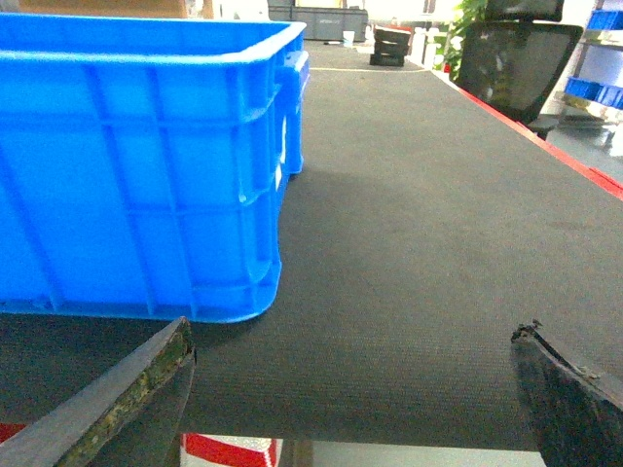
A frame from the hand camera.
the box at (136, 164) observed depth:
206 millimeters
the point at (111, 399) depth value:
68 millimeters
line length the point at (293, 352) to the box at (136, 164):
146 millimeters
